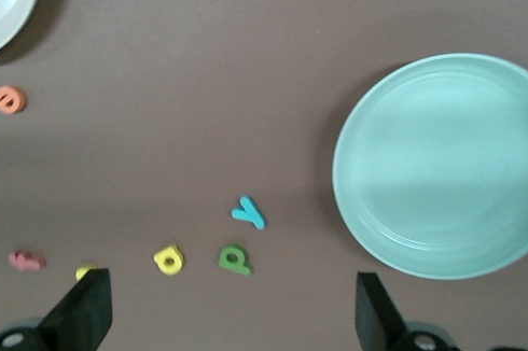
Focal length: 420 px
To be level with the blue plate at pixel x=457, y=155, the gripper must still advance 20.6 cm.
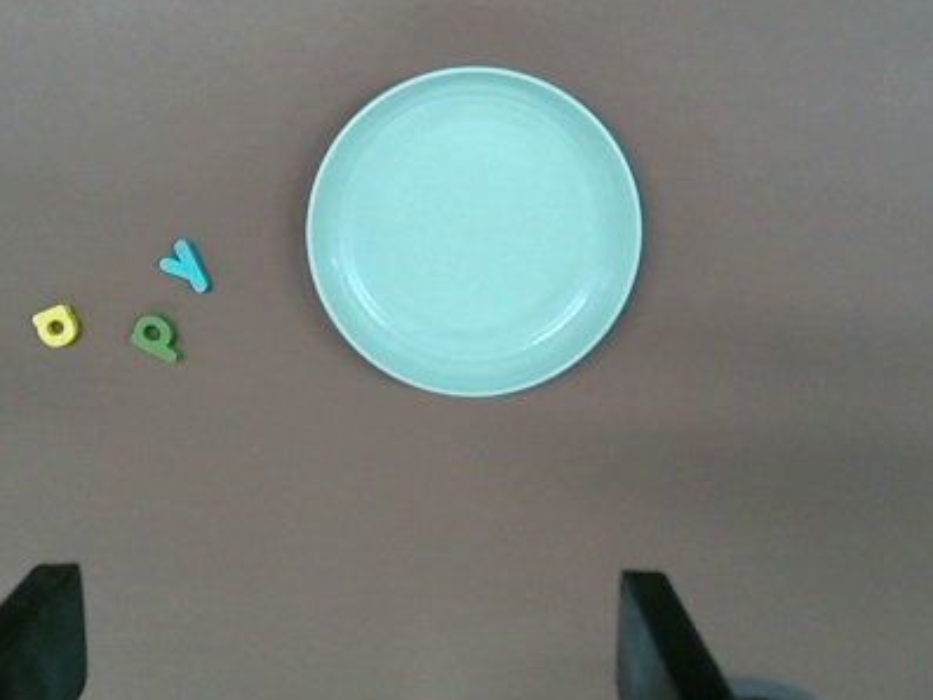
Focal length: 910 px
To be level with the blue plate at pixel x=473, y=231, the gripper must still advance 40.4 cm.
